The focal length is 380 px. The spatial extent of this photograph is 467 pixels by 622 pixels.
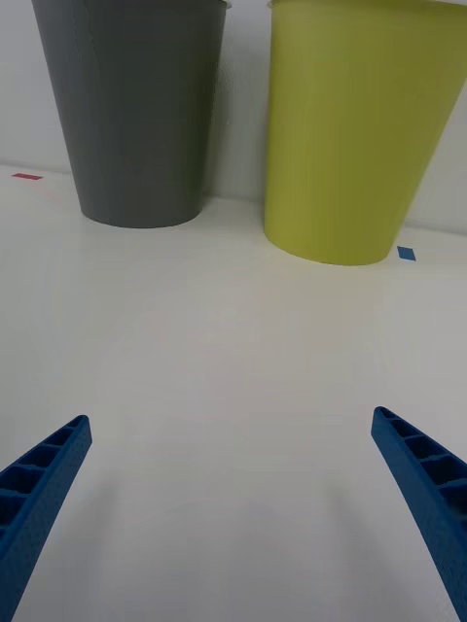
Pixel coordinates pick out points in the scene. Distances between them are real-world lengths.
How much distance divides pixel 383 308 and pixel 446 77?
200 mm

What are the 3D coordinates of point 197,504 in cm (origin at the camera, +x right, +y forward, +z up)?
(-1.6, 18.1, -9.2)

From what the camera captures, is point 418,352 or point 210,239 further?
point 210,239

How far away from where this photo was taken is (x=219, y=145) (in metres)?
0.538

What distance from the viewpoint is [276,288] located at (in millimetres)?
363

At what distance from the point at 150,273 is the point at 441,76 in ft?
0.991

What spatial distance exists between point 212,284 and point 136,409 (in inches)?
6.34

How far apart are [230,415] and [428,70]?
314 millimetres

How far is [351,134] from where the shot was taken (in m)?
0.338

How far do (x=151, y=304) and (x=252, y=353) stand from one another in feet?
0.326

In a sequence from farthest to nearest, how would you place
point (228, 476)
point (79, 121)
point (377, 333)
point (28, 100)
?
point (28, 100) > point (79, 121) > point (377, 333) > point (228, 476)

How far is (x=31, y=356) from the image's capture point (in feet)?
0.841

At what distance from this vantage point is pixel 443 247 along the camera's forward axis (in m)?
0.489

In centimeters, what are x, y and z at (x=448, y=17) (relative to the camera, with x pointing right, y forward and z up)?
(16.2, 28.5, 22.1)

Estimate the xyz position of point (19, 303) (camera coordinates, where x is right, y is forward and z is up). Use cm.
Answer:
(-17.1, 30.6, 0.7)

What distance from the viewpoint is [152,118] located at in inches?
15.16

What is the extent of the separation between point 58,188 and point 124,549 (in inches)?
20.58

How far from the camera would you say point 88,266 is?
366 mm

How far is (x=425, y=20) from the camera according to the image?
28.4 centimetres

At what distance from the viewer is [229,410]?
0.762 ft

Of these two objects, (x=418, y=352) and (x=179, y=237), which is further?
(x=179, y=237)

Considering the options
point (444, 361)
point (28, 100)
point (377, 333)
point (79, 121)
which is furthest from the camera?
point (28, 100)

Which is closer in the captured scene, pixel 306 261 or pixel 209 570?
pixel 209 570
